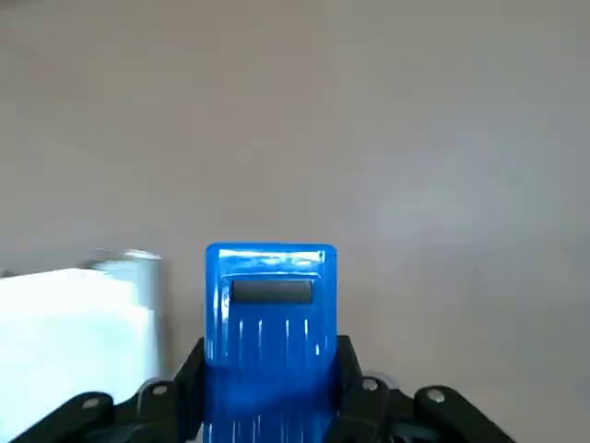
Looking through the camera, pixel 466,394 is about 29.8 cm away.
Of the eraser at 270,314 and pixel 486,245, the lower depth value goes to the eraser at 270,314.
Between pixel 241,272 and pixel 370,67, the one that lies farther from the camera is pixel 370,67.
